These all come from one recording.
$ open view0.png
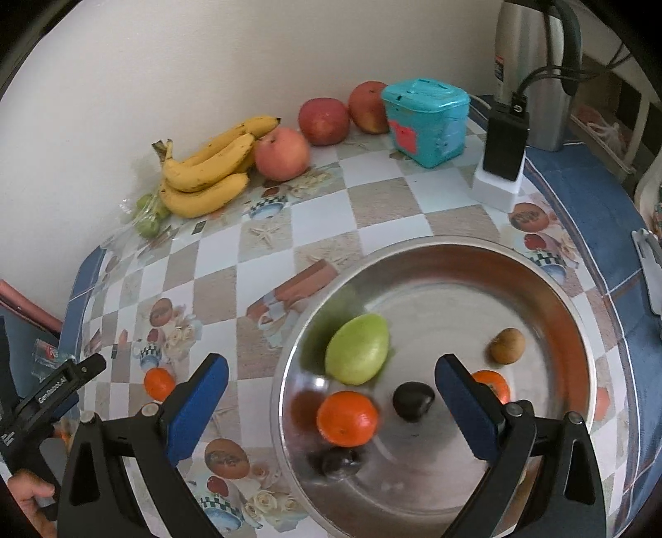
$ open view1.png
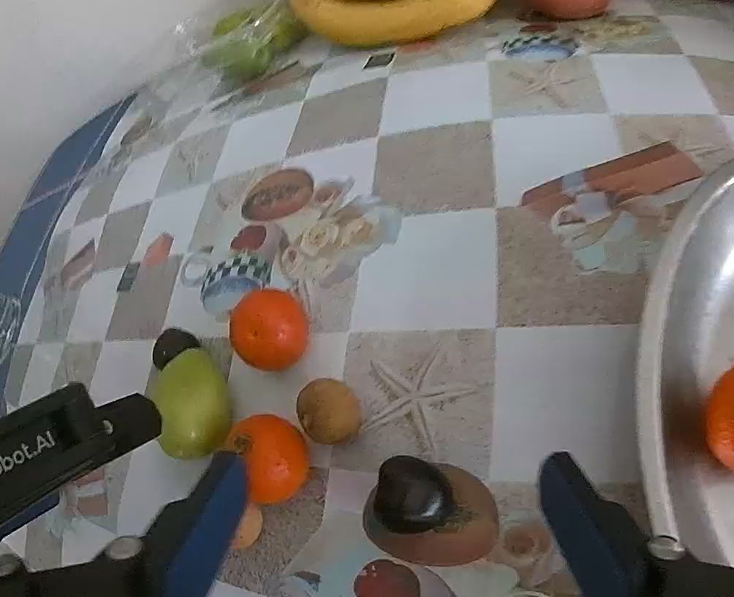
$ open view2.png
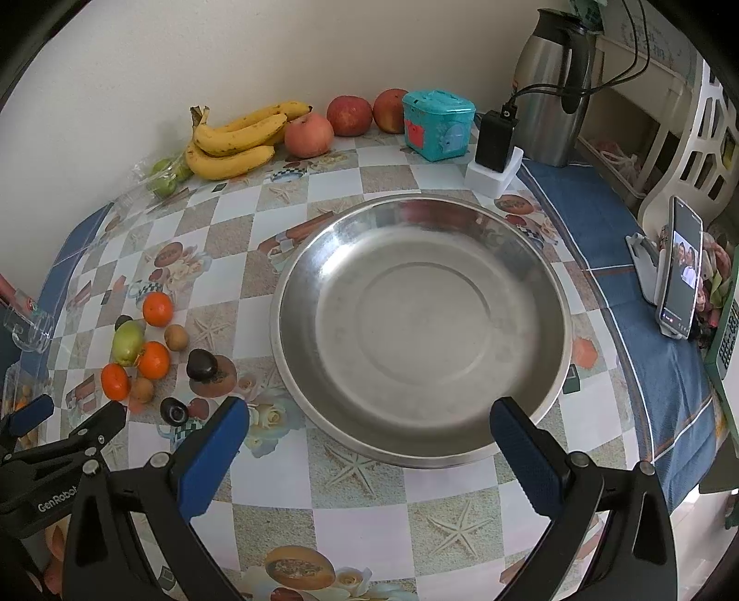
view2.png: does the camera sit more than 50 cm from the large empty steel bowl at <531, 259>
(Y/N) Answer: N
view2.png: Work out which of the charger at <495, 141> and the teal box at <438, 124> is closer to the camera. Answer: charger
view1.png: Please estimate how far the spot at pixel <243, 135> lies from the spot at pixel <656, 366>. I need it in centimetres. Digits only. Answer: 32
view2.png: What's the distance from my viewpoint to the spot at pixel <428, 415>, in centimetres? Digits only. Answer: 20
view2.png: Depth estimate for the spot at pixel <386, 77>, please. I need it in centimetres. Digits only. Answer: 37
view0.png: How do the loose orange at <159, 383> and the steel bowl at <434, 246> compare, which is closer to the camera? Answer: steel bowl
